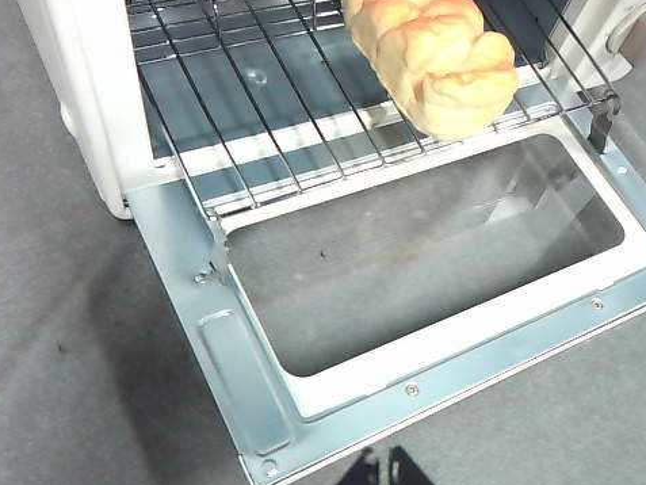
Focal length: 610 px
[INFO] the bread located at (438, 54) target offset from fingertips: 2.5 centimetres right; 8.6 centimetres up; 20.1 centimetres forward
